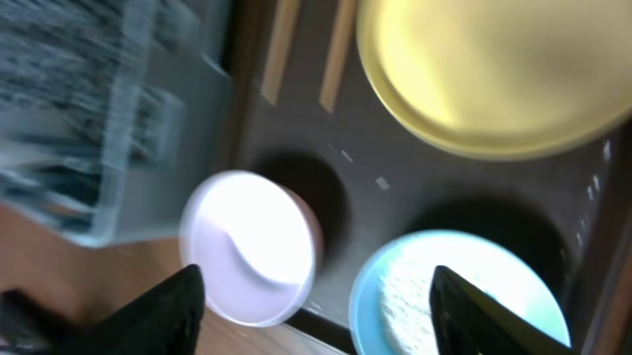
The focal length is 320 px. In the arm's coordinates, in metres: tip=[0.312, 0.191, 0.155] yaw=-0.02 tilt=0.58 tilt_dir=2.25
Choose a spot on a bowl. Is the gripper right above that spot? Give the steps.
Bowl: pixel (516, 286)
Where the gripper would land: (397, 222)
Offset right in the picture ~ 0.077 m
Offset up in the picture ~ -0.034 m
Picture right, in the arm's axes = (cos(yaw), sin(yaw)) = (cos(-0.02), sin(-0.02)) = (1.000, -0.020)
Picture up, in the arm's axes = (-sin(yaw), cos(yaw)) = (0.020, 1.000)
Move = offset right * picture right + offset up * picture up = 0.077 * (1.000, -0.020) + (-0.034) * (0.020, 1.000) = (0.076, -0.036) m
Target = tip + move = (0.312, 0.191) + (0.076, -0.036) = (0.388, 0.155) m
Length of the move = sqrt(0.076**2 + (-0.036)**2) = 0.084 m
Lined up (within 0.02 m)? 0.084 >= 0.02, so no
